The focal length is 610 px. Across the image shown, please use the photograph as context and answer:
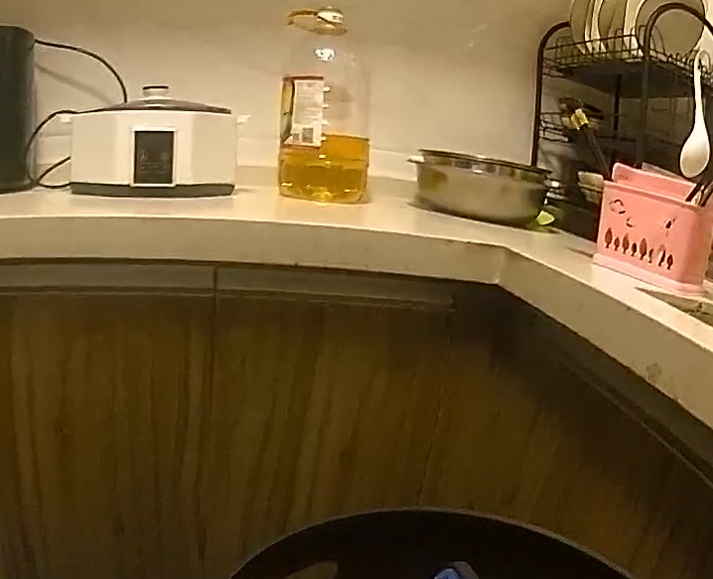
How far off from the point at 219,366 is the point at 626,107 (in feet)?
3.68

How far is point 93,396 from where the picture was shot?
0.68 meters

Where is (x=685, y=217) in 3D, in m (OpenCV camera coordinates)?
(0.399, -0.103, 0.663)

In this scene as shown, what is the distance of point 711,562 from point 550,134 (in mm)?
1086

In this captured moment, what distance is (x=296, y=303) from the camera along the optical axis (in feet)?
2.35

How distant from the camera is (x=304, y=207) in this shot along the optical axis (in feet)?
2.87

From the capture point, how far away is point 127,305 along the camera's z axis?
671 millimetres

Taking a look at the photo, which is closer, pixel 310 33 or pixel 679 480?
pixel 679 480

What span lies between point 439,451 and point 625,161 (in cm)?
69.5

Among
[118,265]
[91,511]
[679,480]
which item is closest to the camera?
[679,480]

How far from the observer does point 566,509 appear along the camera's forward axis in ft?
1.89

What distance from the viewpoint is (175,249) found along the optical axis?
25.87 inches

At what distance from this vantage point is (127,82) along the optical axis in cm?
110.3

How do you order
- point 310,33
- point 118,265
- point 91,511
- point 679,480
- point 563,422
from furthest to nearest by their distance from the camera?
point 310,33, point 91,511, point 118,265, point 563,422, point 679,480

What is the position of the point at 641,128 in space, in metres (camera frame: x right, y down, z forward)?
(0.508, -0.298, 0.977)

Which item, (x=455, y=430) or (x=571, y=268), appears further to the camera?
(x=455, y=430)

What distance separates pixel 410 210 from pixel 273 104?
0.38m

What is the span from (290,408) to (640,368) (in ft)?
1.42

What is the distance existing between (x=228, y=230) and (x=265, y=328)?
125 millimetres

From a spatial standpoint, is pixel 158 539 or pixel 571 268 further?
pixel 158 539

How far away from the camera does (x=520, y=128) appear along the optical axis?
131.3 centimetres

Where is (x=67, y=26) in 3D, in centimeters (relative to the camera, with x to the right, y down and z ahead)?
(-52.9, -55.4, 105.2)

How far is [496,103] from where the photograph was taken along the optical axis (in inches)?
50.75
